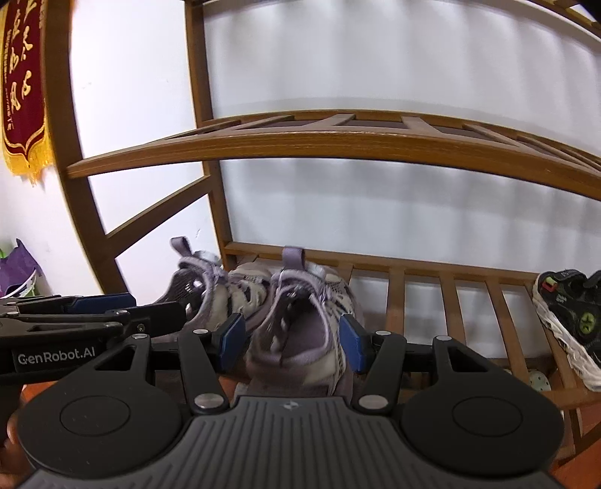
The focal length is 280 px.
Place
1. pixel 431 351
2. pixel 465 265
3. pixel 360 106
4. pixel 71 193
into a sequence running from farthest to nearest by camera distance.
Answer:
1. pixel 465 265
2. pixel 360 106
3. pixel 71 193
4. pixel 431 351

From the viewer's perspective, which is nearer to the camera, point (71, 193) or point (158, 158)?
point (158, 158)

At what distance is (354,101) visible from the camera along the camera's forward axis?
0.301 meters

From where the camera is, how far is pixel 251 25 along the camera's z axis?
0.282 metres

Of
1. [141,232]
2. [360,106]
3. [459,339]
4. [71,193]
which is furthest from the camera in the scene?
[360,106]

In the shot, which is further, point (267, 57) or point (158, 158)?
point (267, 57)

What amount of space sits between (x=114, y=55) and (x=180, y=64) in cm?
17.8

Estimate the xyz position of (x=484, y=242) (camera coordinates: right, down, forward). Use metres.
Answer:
(0.265, -0.013, 0.321)

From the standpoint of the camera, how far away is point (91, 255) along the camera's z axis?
210 mm

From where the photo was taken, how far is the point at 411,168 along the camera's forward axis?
1.029 ft

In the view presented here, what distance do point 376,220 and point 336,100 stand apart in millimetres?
166

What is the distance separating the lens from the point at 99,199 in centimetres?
54.4

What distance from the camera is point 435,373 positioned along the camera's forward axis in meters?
0.067

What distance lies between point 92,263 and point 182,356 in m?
0.205

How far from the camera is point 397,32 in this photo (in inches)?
9.43

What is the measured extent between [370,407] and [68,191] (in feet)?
0.844

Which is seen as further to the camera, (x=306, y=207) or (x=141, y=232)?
(x=306, y=207)

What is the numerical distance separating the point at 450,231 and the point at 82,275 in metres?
1.046

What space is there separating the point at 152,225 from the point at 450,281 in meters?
0.371

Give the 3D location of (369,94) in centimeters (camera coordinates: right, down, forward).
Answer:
(9.2, -19.0, 29.1)

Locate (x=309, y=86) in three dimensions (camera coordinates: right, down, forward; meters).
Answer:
(0.022, -0.208, 0.309)

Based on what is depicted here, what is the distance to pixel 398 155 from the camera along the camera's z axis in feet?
0.320

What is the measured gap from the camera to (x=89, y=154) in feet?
1.565
